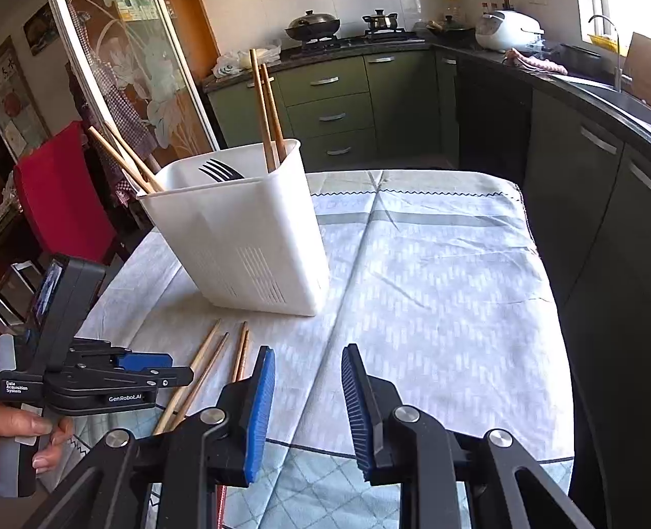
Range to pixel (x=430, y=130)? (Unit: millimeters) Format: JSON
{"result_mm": 1675}
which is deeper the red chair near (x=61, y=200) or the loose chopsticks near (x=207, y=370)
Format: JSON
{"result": "red chair"}
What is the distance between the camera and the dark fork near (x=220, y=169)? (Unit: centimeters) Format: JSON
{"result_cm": 25.8}
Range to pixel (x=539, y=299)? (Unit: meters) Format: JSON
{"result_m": 0.259}
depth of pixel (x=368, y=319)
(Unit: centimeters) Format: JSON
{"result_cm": 28.7}
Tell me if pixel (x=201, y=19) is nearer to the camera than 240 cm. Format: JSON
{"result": true}
